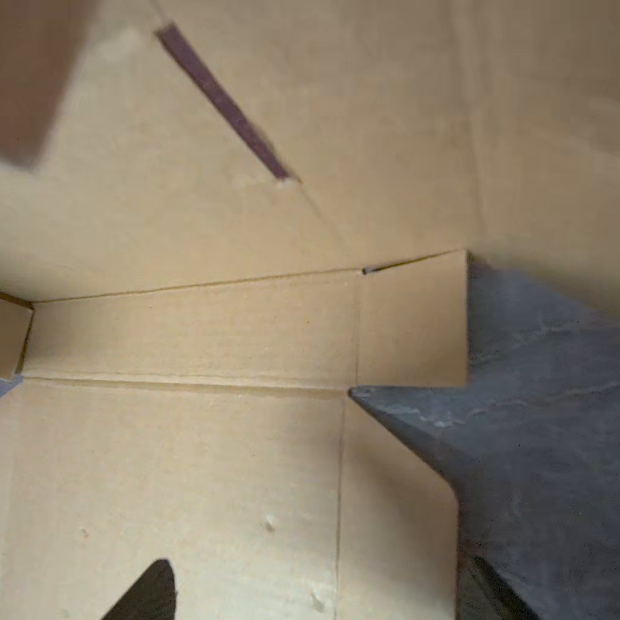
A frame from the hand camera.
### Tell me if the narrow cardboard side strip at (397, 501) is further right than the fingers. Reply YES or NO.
YES

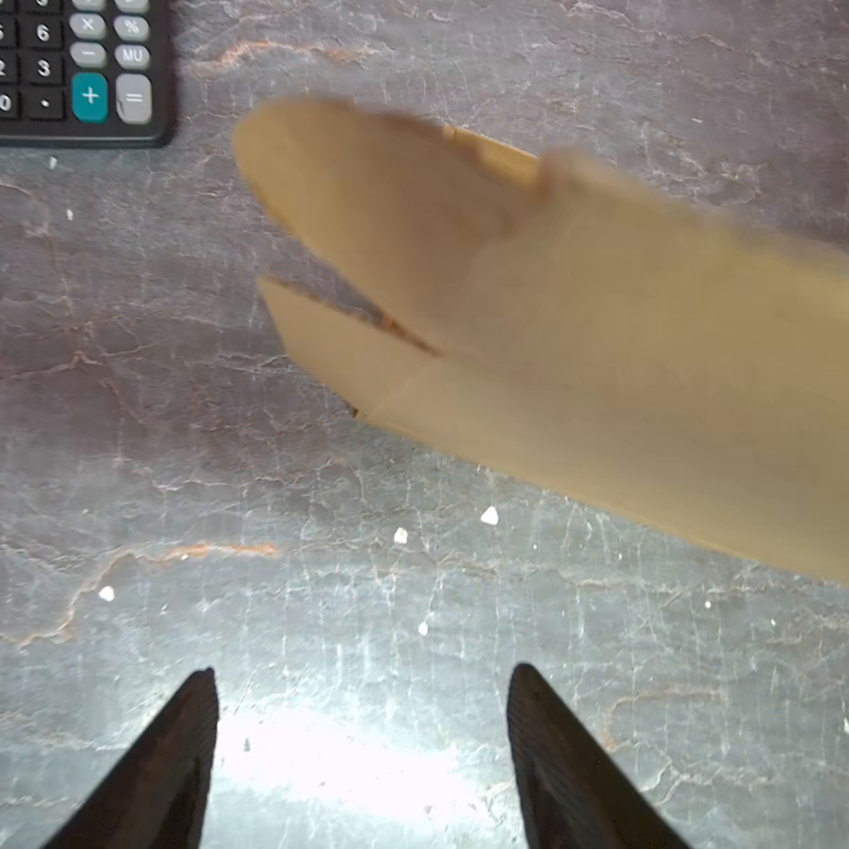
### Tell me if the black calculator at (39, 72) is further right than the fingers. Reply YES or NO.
NO

